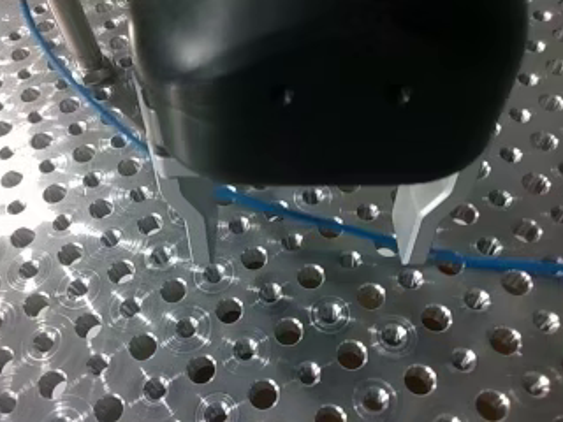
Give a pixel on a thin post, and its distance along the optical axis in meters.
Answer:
(73,36), 0.210 meters

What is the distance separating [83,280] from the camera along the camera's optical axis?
0.18 m

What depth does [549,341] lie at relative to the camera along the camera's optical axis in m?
0.16

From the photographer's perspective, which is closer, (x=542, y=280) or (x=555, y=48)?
(x=542, y=280)

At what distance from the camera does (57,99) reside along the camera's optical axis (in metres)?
0.23

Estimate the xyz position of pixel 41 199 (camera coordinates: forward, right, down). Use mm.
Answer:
(197, -89, -4)

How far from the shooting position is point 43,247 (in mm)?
185

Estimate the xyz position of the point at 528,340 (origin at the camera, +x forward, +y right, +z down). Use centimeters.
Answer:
(15.8, 7.2, 3.8)

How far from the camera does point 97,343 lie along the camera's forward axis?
16.5 centimetres

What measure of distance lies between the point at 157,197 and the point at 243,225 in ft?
0.11

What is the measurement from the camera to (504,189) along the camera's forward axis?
0.614 ft

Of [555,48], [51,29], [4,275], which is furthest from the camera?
[51,29]

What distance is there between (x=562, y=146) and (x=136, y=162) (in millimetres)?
156

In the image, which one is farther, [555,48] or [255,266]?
[555,48]

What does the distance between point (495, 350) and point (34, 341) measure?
0.14 metres

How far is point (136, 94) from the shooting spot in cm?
22.3

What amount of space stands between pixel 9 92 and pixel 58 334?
0.390 feet

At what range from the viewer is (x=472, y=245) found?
17.6 centimetres
